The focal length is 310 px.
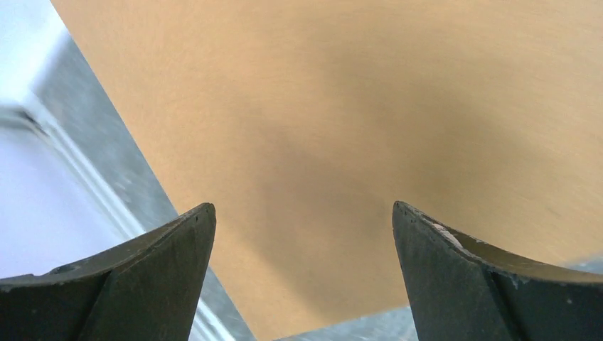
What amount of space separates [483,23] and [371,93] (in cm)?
5.4

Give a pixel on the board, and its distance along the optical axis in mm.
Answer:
[355, 128], 161 mm

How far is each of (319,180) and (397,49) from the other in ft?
0.26

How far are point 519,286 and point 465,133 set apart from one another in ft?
0.30

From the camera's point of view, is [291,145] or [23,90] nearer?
[291,145]

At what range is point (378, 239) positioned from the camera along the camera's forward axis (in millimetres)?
165

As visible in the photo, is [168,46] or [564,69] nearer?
[564,69]

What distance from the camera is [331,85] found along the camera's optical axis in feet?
0.53

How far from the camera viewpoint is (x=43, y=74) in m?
0.48

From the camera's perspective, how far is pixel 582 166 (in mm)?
117

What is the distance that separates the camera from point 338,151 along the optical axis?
0.550 feet

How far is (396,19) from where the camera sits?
0.14 m

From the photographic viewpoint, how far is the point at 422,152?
147 mm

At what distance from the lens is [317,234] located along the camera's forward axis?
184 millimetres

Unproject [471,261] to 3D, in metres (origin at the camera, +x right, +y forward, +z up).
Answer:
(0.043, 0.080, -0.023)

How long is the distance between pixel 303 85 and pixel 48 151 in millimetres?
527

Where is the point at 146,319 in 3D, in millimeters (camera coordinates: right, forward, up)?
(-44, 85, -41)

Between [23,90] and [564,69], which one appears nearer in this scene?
[564,69]
